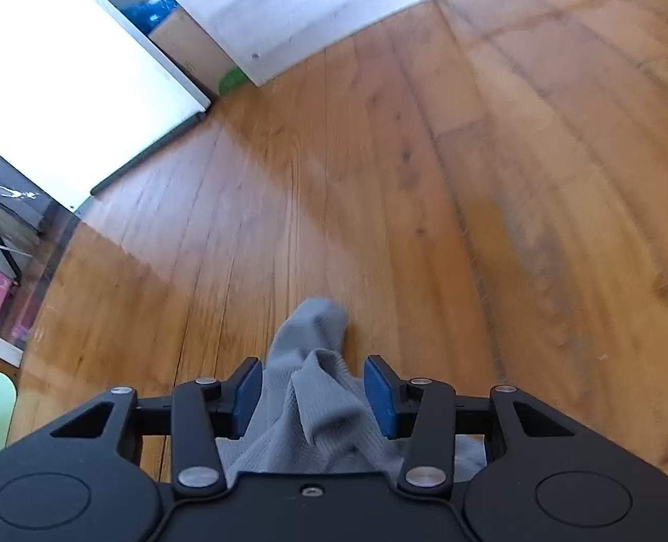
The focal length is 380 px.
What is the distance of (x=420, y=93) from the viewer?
46.5 centimetres

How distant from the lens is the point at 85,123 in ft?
3.244

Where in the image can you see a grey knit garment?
(318, 386)

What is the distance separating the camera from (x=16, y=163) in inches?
46.21

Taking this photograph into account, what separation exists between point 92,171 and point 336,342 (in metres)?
1.325

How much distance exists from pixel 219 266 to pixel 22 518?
465 mm

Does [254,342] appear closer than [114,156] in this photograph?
Yes

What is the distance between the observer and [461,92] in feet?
1.382

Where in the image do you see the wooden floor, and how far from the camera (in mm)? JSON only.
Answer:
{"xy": [421, 179], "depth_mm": 377}

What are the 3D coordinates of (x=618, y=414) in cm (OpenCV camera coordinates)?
(17.9, 8.7, 17.7)

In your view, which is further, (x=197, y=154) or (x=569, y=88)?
(x=197, y=154)

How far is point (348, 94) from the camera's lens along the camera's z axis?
567mm

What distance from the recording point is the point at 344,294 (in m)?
0.348

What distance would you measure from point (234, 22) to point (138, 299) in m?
0.611

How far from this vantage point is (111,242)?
32.84 inches

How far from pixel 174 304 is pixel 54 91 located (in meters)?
0.980

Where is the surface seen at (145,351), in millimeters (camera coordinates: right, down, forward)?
(-259, 112, 478)

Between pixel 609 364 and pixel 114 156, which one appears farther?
pixel 114 156

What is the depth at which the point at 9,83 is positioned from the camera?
83.1 centimetres
